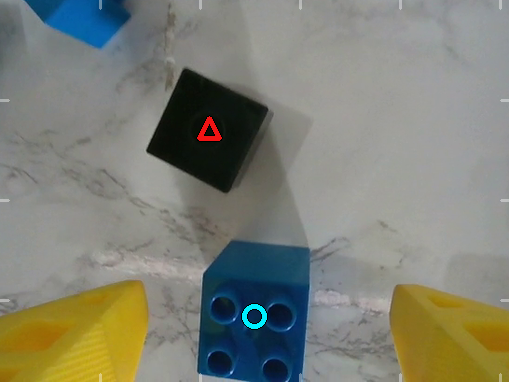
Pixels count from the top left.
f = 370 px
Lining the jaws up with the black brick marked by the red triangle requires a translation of 2.0 centimetres to the left and 3.0 centimetres up.
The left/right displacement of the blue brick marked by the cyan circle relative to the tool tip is 0.4 centimetres to the left.
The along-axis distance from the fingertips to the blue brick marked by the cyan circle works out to 0.7 centimetres.
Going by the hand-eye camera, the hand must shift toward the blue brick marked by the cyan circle down.
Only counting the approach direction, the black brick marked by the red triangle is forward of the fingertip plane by 4.6 centimetres.
